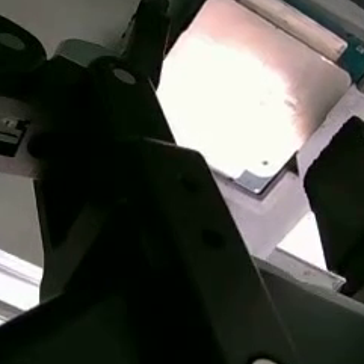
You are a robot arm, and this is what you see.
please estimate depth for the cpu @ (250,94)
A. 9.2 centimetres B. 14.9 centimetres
B.
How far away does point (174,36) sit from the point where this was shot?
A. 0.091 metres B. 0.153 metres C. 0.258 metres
B.
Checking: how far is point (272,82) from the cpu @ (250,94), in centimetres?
0.7 centimetres
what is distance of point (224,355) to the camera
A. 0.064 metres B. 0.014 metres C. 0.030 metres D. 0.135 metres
A.
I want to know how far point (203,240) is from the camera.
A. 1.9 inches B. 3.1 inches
B.
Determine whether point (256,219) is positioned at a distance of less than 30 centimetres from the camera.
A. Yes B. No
A.
